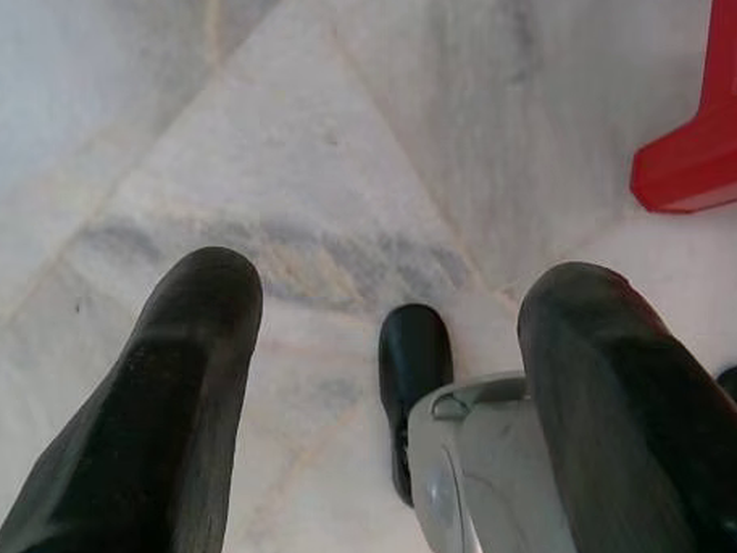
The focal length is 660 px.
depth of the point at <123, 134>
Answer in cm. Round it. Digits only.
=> 64
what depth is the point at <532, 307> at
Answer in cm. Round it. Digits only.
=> 10
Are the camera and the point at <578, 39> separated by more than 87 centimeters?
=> no
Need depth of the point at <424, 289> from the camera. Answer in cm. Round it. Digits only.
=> 65
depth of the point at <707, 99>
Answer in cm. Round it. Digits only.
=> 56
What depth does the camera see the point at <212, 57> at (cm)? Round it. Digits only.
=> 65
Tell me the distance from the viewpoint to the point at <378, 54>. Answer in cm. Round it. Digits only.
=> 65
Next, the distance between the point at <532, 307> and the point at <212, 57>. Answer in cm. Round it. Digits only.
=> 61
